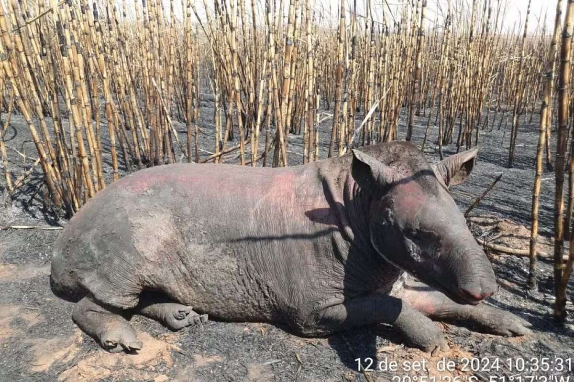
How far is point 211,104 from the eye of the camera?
30.6 feet

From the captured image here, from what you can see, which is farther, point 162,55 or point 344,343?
point 162,55

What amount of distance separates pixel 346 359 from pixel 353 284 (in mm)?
321

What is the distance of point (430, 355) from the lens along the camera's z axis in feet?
5.96

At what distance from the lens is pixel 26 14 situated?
3.10 metres

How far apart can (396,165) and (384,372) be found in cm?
86

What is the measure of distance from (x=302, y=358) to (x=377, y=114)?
4.19 m

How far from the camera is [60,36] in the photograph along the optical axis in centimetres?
245

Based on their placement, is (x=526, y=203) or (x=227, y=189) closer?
(x=227, y=189)

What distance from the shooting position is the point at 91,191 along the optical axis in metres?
2.76

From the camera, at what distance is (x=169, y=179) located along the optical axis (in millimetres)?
2029

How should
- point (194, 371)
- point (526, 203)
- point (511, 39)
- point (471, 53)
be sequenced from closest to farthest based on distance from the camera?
1. point (194, 371)
2. point (526, 203)
3. point (471, 53)
4. point (511, 39)

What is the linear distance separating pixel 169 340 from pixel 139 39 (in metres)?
2.98

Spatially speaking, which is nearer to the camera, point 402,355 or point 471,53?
point 402,355

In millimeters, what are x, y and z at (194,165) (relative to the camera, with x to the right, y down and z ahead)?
(-467, -127, 2125)

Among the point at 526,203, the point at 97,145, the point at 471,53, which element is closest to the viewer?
the point at 97,145

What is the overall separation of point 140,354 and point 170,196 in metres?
0.71

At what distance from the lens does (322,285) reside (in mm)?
1855

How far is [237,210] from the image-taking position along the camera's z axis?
1.95 m

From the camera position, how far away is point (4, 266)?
2.51 meters

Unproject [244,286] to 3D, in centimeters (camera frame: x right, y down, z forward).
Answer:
(-20, 46, 199)

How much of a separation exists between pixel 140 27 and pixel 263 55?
1232 millimetres

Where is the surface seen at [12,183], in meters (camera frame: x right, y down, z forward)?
(-2.33, -0.06, 3.55)
